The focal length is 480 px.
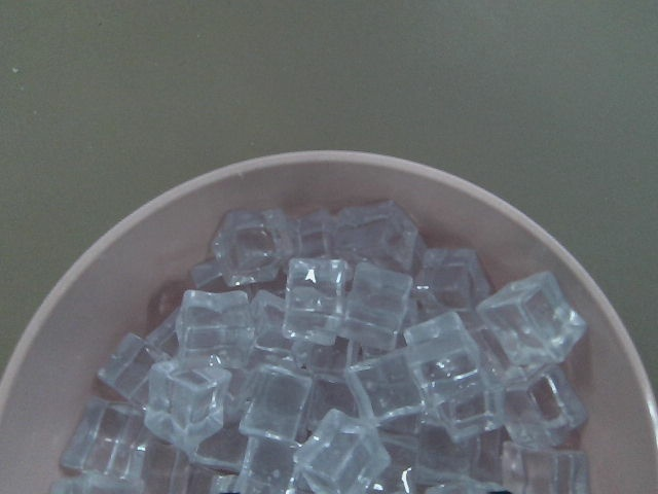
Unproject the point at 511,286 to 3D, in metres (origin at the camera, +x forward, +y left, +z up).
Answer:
(0.163, -0.062, -0.013)

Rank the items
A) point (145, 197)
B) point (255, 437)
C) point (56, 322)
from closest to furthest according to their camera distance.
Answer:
point (56, 322)
point (255, 437)
point (145, 197)

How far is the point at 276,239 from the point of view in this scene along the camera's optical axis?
0.175m

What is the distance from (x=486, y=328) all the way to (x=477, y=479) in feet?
0.195

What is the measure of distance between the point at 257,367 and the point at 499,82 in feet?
0.639

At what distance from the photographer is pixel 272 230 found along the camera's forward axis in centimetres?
17.4

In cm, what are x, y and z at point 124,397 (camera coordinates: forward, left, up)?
(16.9, 7.2, -5.2)

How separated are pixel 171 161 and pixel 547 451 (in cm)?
21.2

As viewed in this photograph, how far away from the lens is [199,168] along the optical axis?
0.802ft

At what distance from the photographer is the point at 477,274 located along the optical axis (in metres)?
0.174

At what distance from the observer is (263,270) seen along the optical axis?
0.578 ft

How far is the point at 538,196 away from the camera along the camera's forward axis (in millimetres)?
250

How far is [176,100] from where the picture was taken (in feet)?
0.813

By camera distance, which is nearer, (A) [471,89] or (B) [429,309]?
(B) [429,309]

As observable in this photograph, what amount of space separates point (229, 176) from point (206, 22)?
15.0 centimetres

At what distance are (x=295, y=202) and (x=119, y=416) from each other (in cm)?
9.8

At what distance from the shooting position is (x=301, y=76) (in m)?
0.252

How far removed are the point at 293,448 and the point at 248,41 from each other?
0.201 m

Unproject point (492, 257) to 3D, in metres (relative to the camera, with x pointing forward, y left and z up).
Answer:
(0.170, -0.058, -0.003)

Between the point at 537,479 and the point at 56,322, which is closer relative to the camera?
the point at 56,322

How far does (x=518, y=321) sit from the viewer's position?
158 mm

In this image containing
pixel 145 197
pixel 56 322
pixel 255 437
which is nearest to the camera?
pixel 56 322

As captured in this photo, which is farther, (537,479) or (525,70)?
(525,70)
